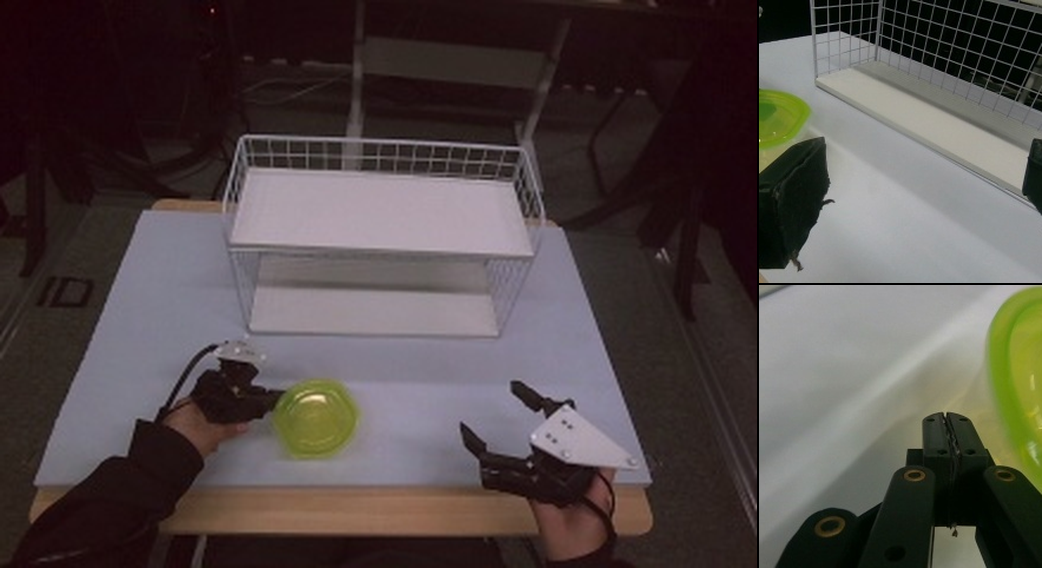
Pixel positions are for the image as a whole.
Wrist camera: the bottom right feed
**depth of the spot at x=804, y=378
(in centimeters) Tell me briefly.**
Looking through the camera, the spot at x=804, y=378 is about 13.5 centimeters away.

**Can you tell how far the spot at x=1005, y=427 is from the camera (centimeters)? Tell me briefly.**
The spot at x=1005, y=427 is at a depth of 14.3 centimeters.

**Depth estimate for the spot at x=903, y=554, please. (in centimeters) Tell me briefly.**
The spot at x=903, y=554 is at a depth of 5.0 centimeters.

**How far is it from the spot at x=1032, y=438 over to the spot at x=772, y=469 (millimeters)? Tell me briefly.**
Taking depth into account, the spot at x=1032, y=438 and the spot at x=772, y=469 are 136 millimeters apart.

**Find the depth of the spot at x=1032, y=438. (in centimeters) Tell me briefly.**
In this image, the depth of the spot at x=1032, y=438 is roughly 14.4 centimeters.

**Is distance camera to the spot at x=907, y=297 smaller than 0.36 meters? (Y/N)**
Y

